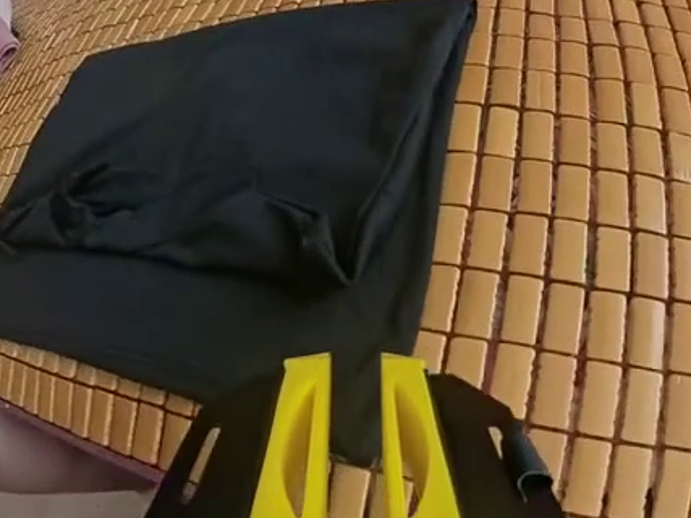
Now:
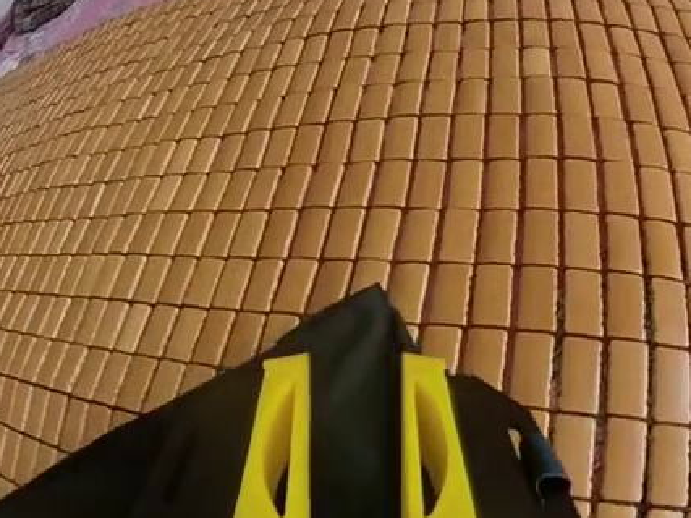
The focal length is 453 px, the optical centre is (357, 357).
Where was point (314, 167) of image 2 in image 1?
out of view
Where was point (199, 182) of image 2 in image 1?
[210, 4]
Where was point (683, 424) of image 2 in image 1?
[517, 72]
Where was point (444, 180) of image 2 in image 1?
out of view
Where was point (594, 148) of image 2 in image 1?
out of view
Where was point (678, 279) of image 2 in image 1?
[522, 11]
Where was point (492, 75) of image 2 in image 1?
out of view
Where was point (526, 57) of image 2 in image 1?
out of view
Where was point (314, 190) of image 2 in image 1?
out of view
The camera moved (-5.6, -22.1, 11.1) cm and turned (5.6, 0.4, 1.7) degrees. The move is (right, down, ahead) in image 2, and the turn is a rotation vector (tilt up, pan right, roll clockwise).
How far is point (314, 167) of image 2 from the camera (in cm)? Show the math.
Same point in image 1: out of view, so can't triangulate
Estimated depth ≈ 32.5 cm
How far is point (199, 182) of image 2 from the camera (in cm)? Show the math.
Same point in image 1: (210, 4)
Lens distortion: too large to triangulate
Estimated depth ≈ 35.3 cm
